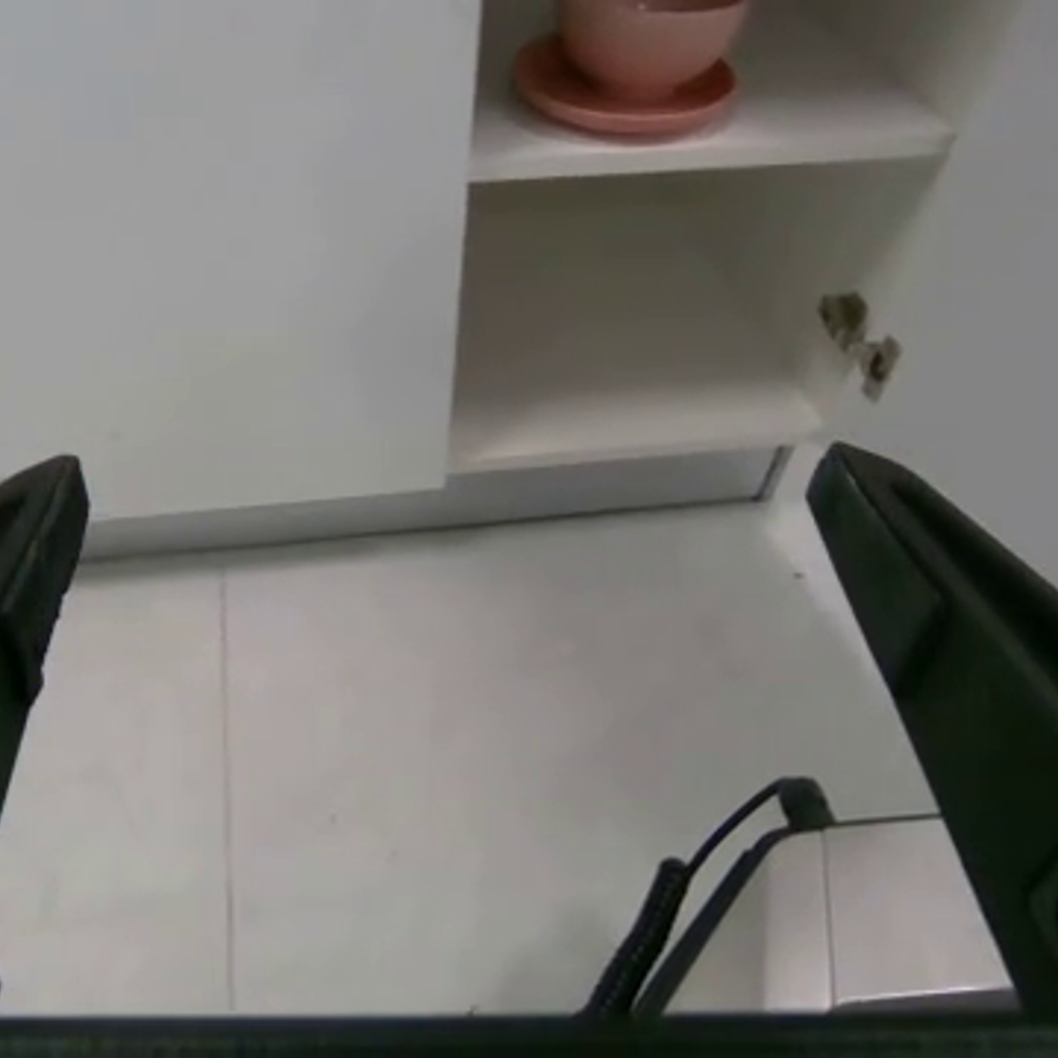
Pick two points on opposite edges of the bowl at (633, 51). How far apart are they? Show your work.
Actual size ≈ 11.4 cm
Opposite edges: (568, 51), (727, 51)
Size in the image = 727 - 568 = 159 px
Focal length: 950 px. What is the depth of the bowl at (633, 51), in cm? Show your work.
Depth = focal length · actual size / size in the image = 950 · 11.4 / 159 = 68.1 cm
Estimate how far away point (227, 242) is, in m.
0.65
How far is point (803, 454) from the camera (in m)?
0.93
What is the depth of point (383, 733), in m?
0.81
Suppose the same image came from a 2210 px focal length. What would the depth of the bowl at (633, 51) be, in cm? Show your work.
Depth = focal length · actual size / size in the image = 2210 · 11.4 / 159 = 158.5 cm
